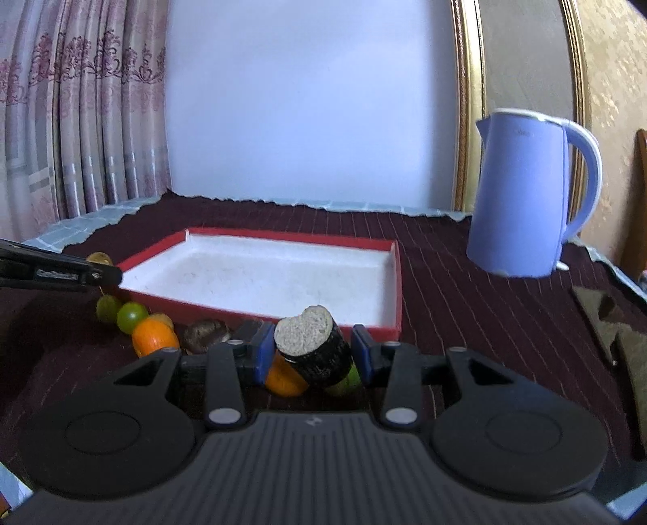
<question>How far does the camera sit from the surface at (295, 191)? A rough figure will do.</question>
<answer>~105cm</answer>
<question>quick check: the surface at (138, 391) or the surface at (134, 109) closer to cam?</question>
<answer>the surface at (138, 391)</answer>
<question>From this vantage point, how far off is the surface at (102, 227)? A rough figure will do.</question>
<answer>~57cm</answer>
